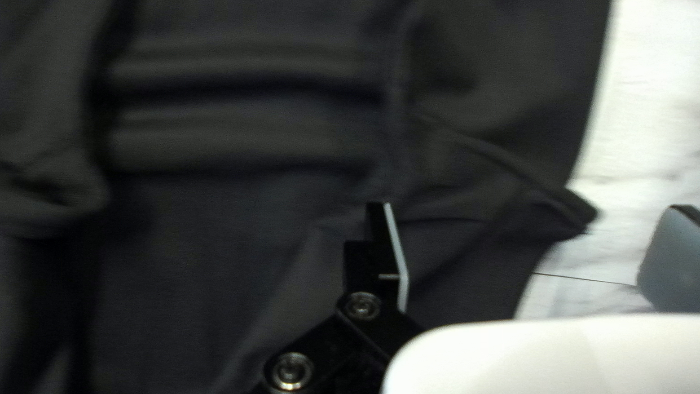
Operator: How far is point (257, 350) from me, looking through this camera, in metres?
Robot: 0.208 m
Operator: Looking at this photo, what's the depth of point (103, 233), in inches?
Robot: 7.5 in
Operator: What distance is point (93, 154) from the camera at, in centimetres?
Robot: 17.9 cm
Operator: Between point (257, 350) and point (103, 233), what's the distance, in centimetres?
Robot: 8.3 cm
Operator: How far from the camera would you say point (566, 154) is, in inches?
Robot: 8.6 in
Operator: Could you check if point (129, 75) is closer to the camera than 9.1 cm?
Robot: nope
